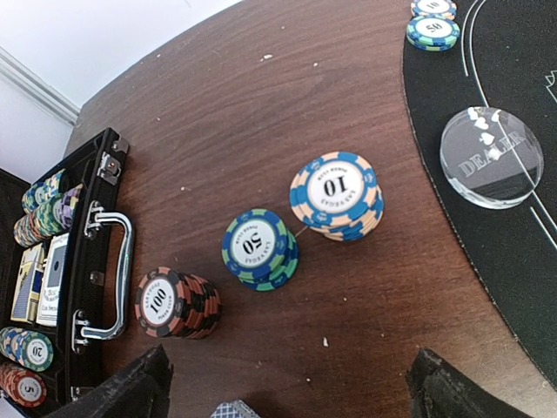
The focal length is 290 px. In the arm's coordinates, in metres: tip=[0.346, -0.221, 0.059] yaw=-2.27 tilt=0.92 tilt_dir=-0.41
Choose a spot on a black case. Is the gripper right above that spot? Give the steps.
Black case: at (96, 165)
Going straight down, the gripper lands at: (323, 362)
Offset right in the picture ≈ -0.196 m
Offset up in the picture ≈ 0.148 m
Picture right, in the arm's axes = (cos(yaw), sin(yaw)) = (cos(-2.27), sin(-2.27)) = (-0.644, -0.765)
Picture up, in the arm's axes = (-sin(yaw), cos(yaw)) = (0.765, -0.644)
Move = offset right × picture right + offset up × picture up = -0.196 × (-0.644, -0.765) + 0.148 × (0.765, -0.644) = (0.239, 0.055) m
Goal = tip + move = (0.346, -0.221) + (0.239, 0.055) = (0.585, -0.166) m
Distance to move = √(0.239² + 0.055²) = 0.245 m
Lined up (within 0.02 m)? 0.245 ≥ 0.02, so no
